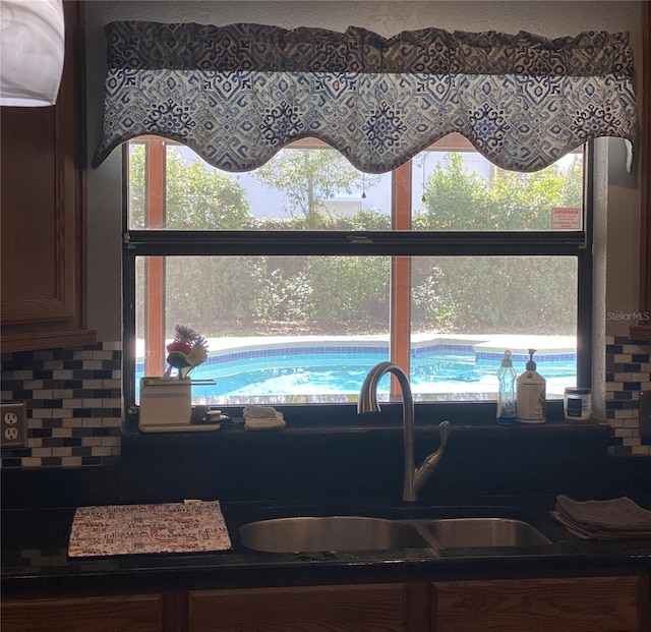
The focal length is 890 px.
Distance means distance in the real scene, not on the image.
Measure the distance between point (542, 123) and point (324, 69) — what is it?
2.08ft

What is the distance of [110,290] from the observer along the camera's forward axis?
2.47 meters

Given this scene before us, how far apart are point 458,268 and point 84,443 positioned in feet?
3.94

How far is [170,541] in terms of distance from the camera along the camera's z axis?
6.95 ft

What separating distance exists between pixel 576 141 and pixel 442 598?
1.31 metres

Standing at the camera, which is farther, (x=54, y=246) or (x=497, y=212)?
(x=497, y=212)

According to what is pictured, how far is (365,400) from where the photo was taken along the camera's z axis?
2.32 meters

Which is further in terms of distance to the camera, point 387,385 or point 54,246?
point 387,385

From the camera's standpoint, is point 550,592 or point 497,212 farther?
point 497,212

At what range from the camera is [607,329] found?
264cm

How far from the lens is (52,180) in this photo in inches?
85.7

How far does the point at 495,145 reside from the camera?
2.51 metres

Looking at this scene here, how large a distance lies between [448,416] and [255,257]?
0.74 metres

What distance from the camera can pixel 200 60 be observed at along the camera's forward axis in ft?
7.98

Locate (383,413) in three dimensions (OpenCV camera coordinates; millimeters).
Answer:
(175, 293, 2674)

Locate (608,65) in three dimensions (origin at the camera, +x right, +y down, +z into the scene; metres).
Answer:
(0.81, -0.71, 2.55)

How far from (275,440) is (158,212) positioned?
0.73 m

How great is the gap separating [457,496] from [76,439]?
110 cm

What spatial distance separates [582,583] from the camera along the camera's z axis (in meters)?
2.09

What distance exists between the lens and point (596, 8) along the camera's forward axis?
102 inches

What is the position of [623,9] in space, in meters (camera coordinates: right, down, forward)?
(0.87, -0.89, 2.60)
